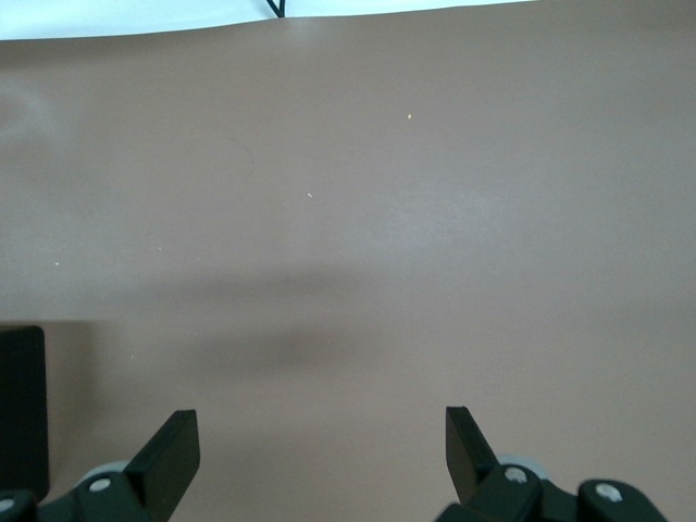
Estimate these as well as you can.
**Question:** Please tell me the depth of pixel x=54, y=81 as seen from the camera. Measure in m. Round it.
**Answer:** Somewhere near 0.53 m.

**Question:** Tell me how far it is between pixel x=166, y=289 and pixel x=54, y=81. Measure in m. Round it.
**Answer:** Somewhere around 0.30 m.

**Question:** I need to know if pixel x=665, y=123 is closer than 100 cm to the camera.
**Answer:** yep

